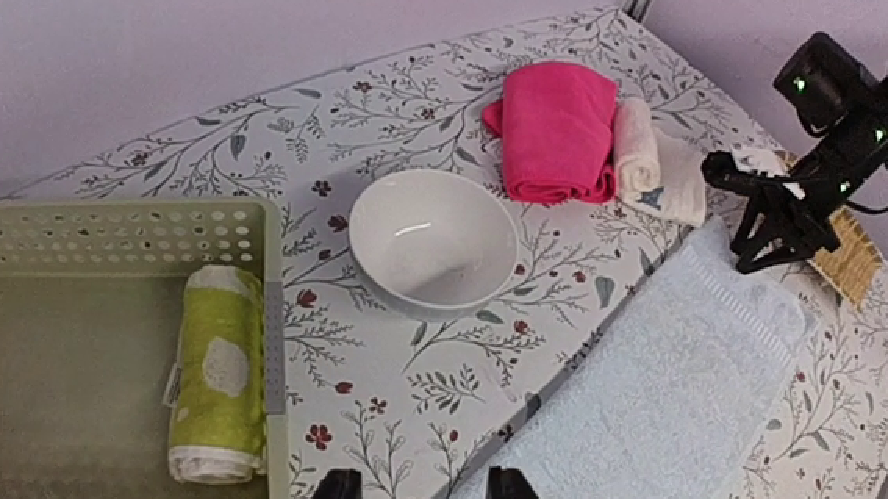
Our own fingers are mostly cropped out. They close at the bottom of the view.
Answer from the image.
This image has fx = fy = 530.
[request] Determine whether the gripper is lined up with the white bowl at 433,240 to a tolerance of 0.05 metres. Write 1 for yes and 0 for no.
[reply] 0
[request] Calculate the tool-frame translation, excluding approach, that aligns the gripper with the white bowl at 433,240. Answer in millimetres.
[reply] right: 7 millimetres, then down: 102 millimetres
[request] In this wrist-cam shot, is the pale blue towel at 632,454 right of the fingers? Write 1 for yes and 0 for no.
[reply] 1
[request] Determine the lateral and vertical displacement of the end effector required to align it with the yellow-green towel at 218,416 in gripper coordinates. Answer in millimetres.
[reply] left: 115 millimetres, then down: 127 millimetres
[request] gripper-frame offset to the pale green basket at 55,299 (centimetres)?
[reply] left: 28.2 centimetres, then down: 11.2 centimetres, then forward: 21.6 centimetres
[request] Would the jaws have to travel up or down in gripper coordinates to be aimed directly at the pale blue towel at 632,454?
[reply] down
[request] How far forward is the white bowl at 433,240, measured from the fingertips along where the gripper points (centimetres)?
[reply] 30.2 centimetres
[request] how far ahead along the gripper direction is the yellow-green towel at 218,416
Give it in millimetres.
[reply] 134 millimetres
